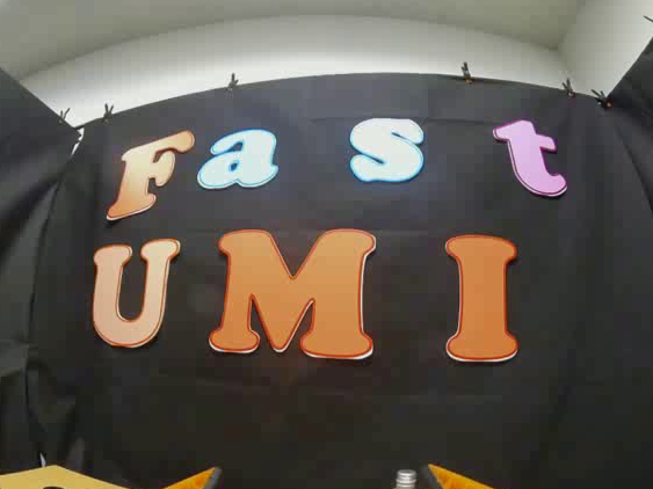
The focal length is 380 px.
(1) Can you measure the spot at (23, 167) to the spot at (348, 148) (centimetres)? Format: JSON
Solution: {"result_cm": 124.5}
(2) How far away does the spot at (342, 313) sit from the point where this was shot (centimetres)? Format: JSON
Solution: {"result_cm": 81.4}
(3) The spot at (577, 369) or the spot at (184, 102): which one is nearer the camera? Format: JSON
Solution: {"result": "spot at (577, 369)"}
(4) Check whether the spot at (91, 157) lies at a greater depth than the spot at (348, 148). Format: JSON
Solution: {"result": true}
(5) What is the distance between the camera and the spot at (38, 182) (centimetres)? Format: JSON
Solution: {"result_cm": 118.9}
(6) What's the depth of the spot at (23, 167) in this frame (centimetres)? Format: JSON
Solution: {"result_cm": 113.0}
(7) How far is the spot at (342, 313) from the spot at (91, 157) (centimetres)? Format: JSON
Solution: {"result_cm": 124.5}
(8) Estimate how far the spot at (38, 182) lies from the spot at (184, 102) in the physical scene. Use centimetres. Format: JSON
Solution: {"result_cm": 67.7}
